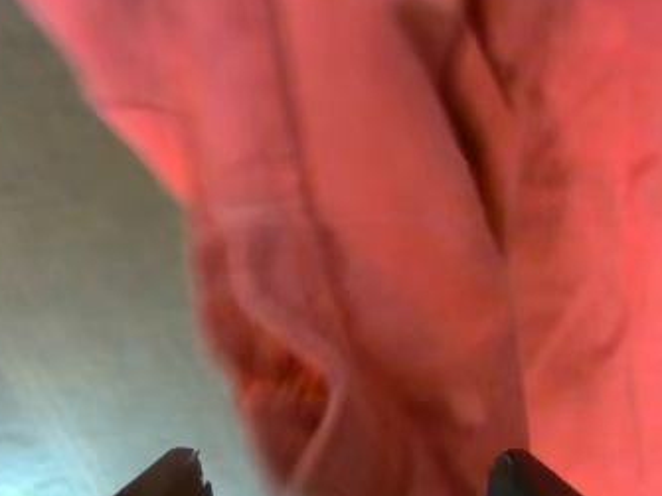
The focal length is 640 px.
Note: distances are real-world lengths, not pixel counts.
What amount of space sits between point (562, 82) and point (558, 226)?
0.039 metres

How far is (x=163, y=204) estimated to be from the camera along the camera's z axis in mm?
160

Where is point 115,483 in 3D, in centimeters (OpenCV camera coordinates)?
(-5.9, 6.4, 17.6)

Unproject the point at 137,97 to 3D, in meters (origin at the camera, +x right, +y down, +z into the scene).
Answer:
(-0.045, -0.035, 0.150)

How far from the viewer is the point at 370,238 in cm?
15.2

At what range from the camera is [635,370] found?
0.190 meters

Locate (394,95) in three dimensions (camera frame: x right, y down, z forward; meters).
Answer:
(0.015, -0.035, 0.148)

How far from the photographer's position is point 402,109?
0.149 metres

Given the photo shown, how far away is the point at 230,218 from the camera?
0.154 meters

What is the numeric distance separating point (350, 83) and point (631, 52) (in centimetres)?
7.6

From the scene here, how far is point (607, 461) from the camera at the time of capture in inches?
7.71

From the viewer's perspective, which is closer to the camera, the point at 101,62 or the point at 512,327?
the point at 101,62

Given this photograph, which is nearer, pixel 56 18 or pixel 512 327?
pixel 56 18

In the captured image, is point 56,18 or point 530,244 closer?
point 56,18

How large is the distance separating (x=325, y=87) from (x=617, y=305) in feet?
0.350

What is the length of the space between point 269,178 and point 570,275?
0.090 metres

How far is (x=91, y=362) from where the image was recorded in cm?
16.7

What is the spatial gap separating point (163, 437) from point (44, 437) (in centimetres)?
3.0

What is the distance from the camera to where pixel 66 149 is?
154 millimetres

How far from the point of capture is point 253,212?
0.152m
